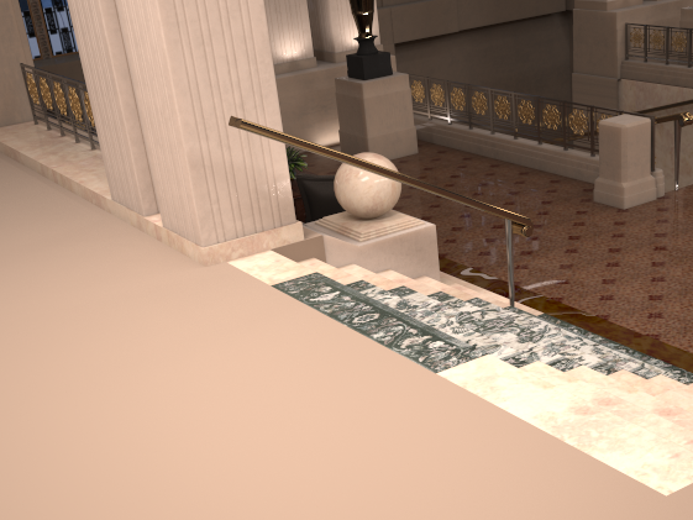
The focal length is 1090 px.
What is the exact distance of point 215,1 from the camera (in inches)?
277

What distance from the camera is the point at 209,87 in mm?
7123

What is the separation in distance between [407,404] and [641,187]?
6.51m

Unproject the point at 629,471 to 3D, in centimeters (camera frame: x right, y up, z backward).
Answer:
(113, -84, -424)

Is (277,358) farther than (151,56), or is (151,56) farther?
(151,56)

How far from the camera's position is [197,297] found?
6798mm

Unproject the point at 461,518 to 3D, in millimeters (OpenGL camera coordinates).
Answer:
(436, -981, -4059)

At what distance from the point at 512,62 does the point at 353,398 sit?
68.4 feet

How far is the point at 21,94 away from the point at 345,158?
6.41m

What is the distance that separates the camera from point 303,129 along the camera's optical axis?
1450 cm

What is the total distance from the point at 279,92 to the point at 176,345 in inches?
337

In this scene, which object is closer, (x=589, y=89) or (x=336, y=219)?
(x=336, y=219)

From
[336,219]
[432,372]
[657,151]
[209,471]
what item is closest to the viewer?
[209,471]

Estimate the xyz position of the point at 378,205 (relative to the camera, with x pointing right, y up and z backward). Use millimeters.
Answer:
(240, 390, -8143)

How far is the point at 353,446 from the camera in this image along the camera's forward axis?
186 inches

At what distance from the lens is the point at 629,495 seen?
406 centimetres

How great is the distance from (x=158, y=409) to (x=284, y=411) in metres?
0.65

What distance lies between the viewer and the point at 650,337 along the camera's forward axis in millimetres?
7791

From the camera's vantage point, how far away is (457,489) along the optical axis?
168 inches

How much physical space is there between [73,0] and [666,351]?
4.85 meters

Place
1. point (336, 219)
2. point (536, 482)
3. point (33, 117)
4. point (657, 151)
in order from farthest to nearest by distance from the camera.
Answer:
point (657, 151) → point (33, 117) → point (336, 219) → point (536, 482)

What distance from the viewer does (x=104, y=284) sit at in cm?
723

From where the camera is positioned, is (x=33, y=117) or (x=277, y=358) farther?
(x=33, y=117)
